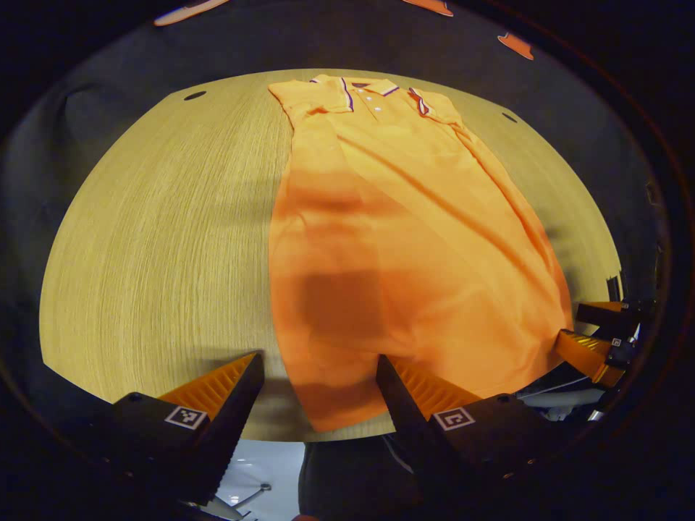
Query: Distance, the table at column 160, row 246 to the surface at column 229, row 205?
A) 3.9 centimetres
B) 15.0 centimetres
C) 29.2 centimetres
D) 7.7 centimetres
Result: D)
Query: Tell me how far into the scene the table at column 160, row 246 sits, measured from the camera.
A) 43.1 centimetres
B) 15.4 centimetres
C) 25.8 centimetres
D) 9.2 centimetres
Result: B)
Query: Is the surface at column 488, row 198 at a shallower depth than the surface at column 323, row 374?
A) Yes
B) No
Result: B)
